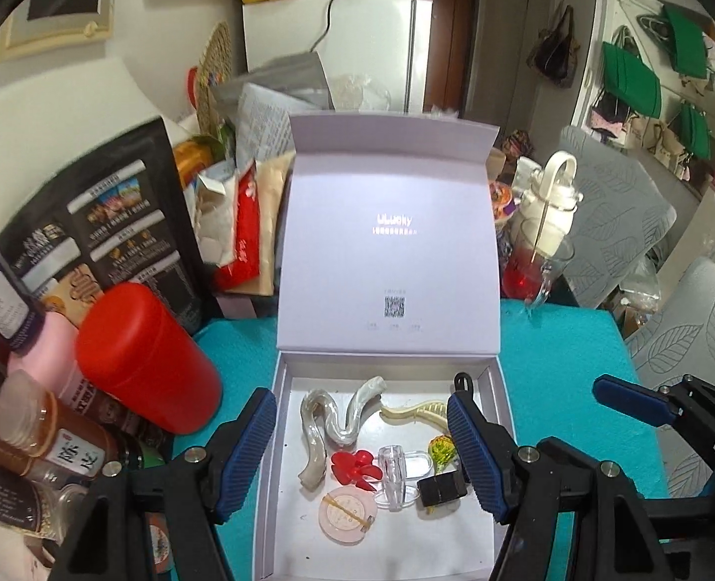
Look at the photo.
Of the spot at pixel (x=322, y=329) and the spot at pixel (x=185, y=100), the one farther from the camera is the spot at pixel (x=185, y=100).
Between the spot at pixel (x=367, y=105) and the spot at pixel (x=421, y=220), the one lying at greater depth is the spot at pixel (x=367, y=105).
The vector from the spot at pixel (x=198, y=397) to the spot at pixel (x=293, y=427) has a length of 10 centimetres.
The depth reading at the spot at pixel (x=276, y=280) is 33 centimetres.
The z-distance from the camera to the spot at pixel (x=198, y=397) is 26 centimetres.
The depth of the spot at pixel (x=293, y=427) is 29 centimetres.
